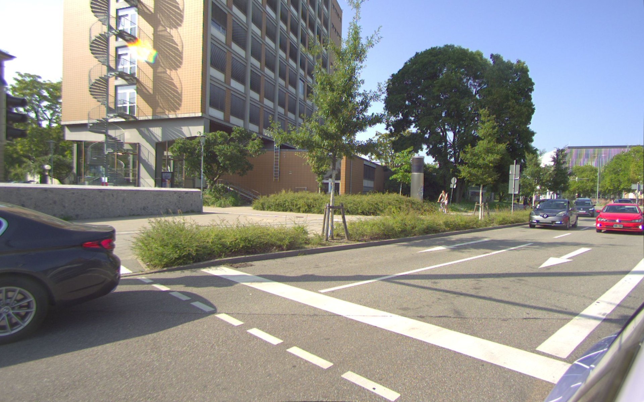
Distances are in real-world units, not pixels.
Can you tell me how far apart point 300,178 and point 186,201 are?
14.0 meters

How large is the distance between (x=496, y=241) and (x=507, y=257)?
3.45m

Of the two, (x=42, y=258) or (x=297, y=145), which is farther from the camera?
(x=297, y=145)

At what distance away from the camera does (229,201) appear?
26.2 metres

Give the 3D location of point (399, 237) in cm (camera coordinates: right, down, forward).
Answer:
(287, 135, 1158)

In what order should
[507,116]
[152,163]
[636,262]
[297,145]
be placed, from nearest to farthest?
1. [636,262]
2. [297,145]
3. [152,163]
4. [507,116]

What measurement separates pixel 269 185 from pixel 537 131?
29.8 m

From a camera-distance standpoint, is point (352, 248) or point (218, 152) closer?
point (352, 248)

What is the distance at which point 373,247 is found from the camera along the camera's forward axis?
398 inches

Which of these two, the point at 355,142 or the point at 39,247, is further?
the point at 355,142

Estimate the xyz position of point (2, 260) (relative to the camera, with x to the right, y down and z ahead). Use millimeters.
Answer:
(-3151, 611, 3331)

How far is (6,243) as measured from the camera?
11.1ft

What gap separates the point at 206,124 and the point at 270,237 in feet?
77.9

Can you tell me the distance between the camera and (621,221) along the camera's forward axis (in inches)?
610

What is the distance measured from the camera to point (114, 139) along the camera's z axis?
3116 cm

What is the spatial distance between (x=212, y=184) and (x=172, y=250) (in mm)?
22842

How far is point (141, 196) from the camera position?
52.4 feet

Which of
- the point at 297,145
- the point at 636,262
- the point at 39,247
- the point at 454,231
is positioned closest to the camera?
the point at 39,247

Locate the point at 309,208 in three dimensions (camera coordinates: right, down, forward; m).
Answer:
(-0.54, 0.74, 22.68)

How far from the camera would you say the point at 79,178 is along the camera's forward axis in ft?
117

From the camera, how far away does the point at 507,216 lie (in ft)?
63.2

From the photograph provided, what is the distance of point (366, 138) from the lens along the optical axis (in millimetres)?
10956

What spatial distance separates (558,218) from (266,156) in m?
23.2
